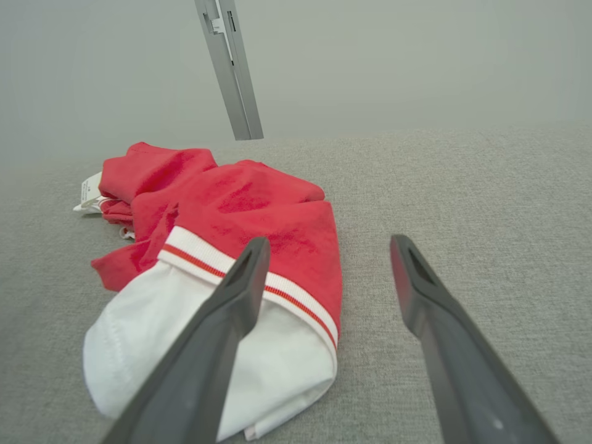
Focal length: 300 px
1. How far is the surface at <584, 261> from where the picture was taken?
roughly 18.5 centimeters
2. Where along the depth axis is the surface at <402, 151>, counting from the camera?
roughly 33.3 centimeters
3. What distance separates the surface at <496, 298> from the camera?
roughly 17.4 centimeters
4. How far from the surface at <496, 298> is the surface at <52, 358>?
roughly 27.4 centimeters
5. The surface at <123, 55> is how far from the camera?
roughly 66.7 centimeters
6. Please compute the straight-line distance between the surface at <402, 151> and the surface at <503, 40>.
roughly 44.2 centimeters
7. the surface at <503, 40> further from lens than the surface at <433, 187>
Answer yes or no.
yes
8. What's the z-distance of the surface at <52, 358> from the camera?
roughly 19.2 centimeters
